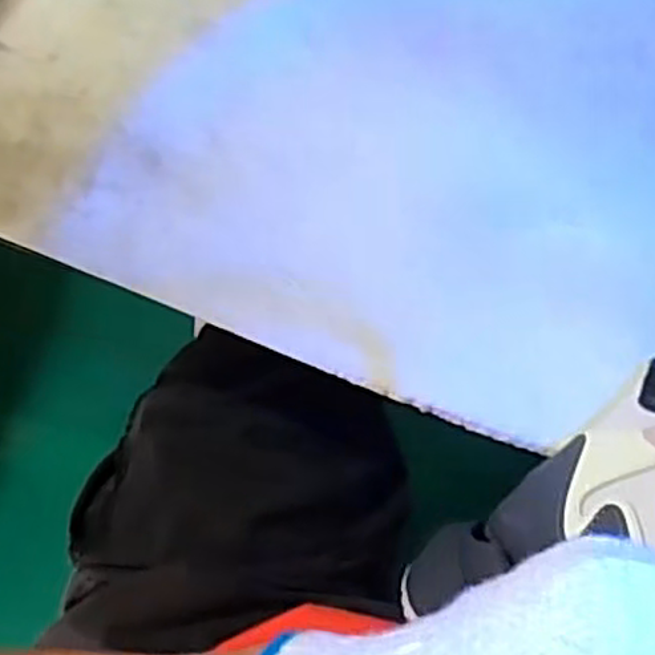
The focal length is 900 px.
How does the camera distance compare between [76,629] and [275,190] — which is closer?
[275,190]

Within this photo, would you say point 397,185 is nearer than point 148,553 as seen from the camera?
Yes

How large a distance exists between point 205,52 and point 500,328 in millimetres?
180

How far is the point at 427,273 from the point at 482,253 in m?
0.026

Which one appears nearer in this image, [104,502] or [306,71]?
[306,71]

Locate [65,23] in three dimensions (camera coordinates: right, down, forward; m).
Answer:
(-0.119, -0.139, 0.398)

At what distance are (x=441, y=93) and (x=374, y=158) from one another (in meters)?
0.041

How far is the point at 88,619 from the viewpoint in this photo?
19.24 inches

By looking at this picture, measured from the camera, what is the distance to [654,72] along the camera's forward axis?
391 millimetres

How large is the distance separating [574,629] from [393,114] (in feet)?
0.853

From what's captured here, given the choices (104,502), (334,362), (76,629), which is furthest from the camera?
(104,502)

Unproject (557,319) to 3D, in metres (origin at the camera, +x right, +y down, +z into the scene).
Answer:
(0.098, -0.004, 0.388)

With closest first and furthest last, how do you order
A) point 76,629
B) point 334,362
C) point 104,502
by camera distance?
point 334,362 → point 76,629 → point 104,502

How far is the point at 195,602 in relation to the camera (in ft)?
1.553

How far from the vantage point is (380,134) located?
393 mm

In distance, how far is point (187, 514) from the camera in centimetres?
49.4

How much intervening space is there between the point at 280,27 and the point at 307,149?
58 millimetres

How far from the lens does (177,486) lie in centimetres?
50.2

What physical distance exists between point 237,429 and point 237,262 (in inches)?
5.63

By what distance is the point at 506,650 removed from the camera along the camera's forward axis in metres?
0.191

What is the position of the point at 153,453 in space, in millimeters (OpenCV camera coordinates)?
(-101, 73, 521)

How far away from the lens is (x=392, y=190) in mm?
391

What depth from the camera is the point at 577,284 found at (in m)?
0.389
